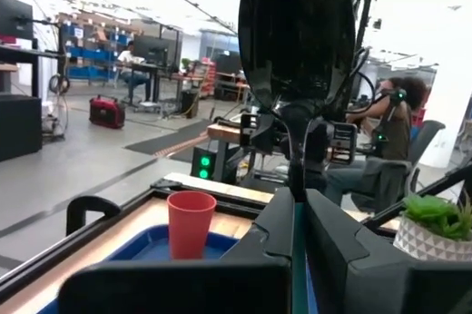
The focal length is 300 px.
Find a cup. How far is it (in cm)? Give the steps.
Position in the image: (187, 222)
Endpoints: (169, 225), (209, 225)
Span in pixels = 209 − 169 = 40 px
Actual span ≈ 6.3 cm
Distance = focal length × actual span ÷ span in pixels = 300 × 6.3 ÷ 40 = 47.2 cm
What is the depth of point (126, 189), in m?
2.467
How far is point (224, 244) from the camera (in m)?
0.553
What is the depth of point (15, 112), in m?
2.580
